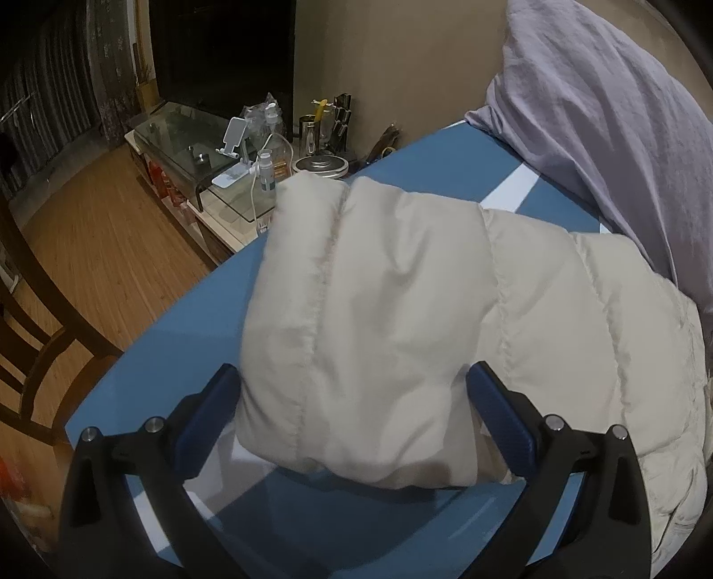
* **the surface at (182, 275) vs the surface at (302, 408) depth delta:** 916 mm
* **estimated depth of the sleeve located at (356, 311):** 103 mm
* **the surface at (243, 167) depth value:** 604 mm
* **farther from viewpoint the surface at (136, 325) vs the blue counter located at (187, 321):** the surface at (136, 325)
